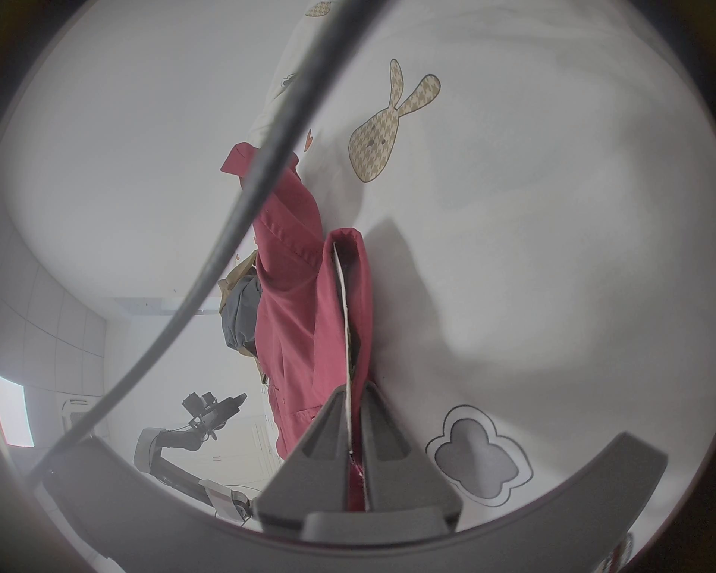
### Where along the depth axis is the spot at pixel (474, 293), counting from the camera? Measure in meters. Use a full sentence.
The distance from the camera to the spot at pixel (474, 293) is 0.063 meters.

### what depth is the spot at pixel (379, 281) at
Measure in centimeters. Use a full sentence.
The camera is separated from the spot at pixel (379, 281) by 11.0 centimeters.

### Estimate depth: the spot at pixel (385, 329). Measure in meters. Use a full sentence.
The spot at pixel (385, 329) sits 0.105 meters from the camera.

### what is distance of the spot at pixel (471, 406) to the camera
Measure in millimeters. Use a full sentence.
The z-distance from the camera to the spot at pixel (471, 406) is 60 millimeters.

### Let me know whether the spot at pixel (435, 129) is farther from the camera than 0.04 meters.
Yes.

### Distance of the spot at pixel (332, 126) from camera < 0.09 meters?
No.

